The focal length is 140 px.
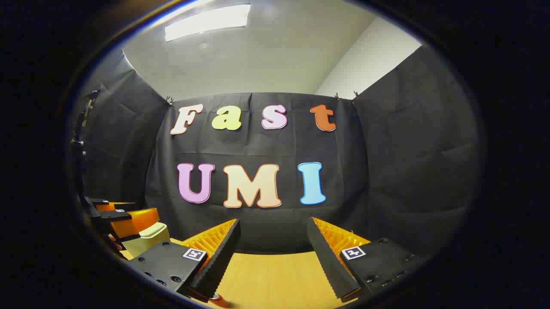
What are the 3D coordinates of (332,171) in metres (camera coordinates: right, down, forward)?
(0.412, 0.025, 0.896)

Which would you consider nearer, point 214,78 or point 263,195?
point 263,195

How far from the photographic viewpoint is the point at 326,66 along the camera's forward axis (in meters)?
1.647

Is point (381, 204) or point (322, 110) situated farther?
point (322, 110)

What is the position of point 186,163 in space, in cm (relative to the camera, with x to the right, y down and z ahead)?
(-61.6, -4.0, 89.3)

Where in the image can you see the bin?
(148,238)

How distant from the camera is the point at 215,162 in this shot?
35.37 inches

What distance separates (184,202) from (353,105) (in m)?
1.799

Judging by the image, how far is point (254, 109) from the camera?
1046 millimetres

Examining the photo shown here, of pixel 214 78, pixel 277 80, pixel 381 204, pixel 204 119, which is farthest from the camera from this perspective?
pixel 277 80

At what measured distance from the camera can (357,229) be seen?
0.809 m

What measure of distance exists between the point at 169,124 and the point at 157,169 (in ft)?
1.593

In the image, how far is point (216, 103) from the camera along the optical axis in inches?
42.30

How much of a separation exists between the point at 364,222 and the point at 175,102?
2.177m

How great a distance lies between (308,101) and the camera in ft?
3.641

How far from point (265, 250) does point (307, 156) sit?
2.494 ft

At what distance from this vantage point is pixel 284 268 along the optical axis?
539 mm

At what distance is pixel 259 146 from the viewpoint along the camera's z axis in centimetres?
94.0
